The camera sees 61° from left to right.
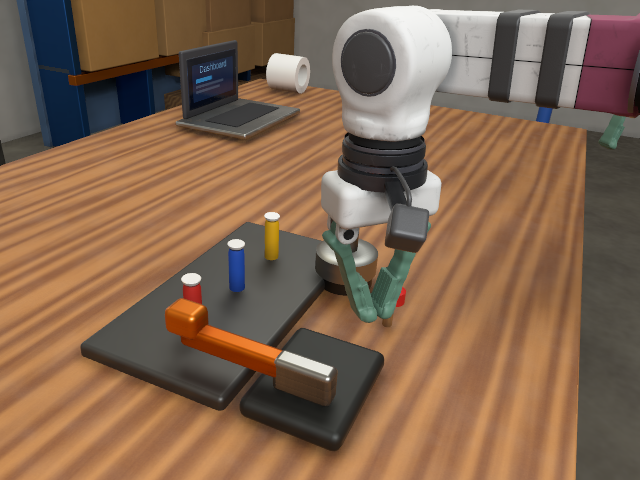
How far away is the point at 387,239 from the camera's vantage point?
14.09 inches

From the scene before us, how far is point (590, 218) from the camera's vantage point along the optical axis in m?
3.111

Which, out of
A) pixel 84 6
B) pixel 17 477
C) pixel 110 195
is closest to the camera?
pixel 17 477

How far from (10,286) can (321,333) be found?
0.538 metres

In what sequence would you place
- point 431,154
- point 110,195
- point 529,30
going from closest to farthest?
point 529,30 < point 110,195 < point 431,154

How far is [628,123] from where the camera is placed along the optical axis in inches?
182.30

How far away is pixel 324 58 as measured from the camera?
5.498 m

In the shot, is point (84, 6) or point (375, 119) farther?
point (84, 6)

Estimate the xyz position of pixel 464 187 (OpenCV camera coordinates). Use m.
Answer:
(0.378, -0.137, 1.424)

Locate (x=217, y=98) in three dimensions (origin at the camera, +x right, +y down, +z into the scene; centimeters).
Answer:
(-35.0, -48.4, 186.0)

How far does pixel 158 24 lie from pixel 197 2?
42.0 centimetres

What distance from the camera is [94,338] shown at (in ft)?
2.551

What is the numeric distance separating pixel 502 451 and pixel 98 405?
0.508m

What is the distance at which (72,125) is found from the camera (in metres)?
3.524

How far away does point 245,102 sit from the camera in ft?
6.446

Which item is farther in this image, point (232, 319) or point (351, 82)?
point (232, 319)

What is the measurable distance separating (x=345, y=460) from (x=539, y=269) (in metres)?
0.616

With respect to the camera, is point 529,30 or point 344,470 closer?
point 529,30

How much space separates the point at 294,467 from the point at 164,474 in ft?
0.478

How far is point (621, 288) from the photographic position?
8.029 feet

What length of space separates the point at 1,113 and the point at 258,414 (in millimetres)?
3749

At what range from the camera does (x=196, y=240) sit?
42.98 inches

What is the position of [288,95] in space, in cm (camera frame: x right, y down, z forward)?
(-12.8, -58.7, 221.2)
